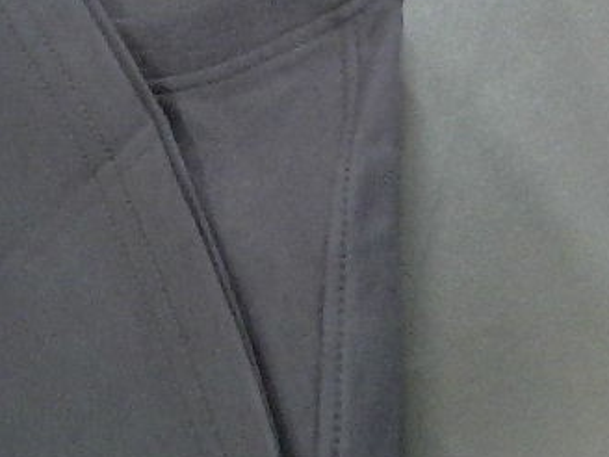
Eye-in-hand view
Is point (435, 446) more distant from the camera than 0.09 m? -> Yes.
